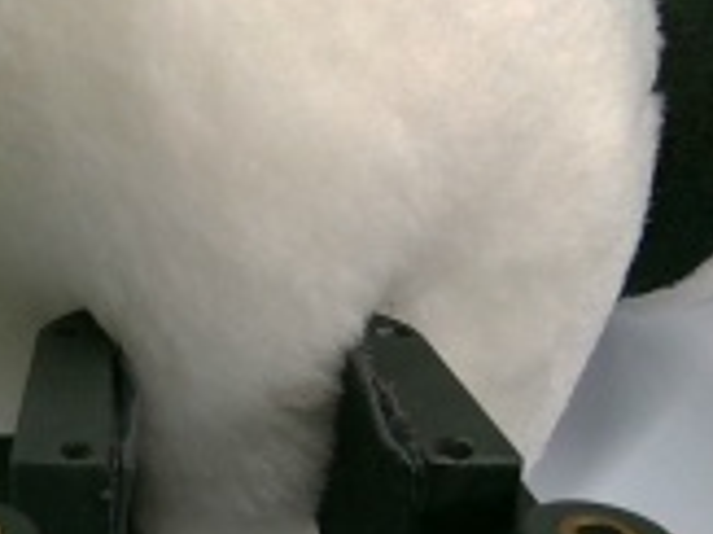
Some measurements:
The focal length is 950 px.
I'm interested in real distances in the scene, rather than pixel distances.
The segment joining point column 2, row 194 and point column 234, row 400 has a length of 0.030 meters.
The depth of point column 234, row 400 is 0.092 meters.
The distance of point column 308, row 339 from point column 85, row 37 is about 0.037 meters.
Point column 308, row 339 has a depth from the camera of 0.091 meters.
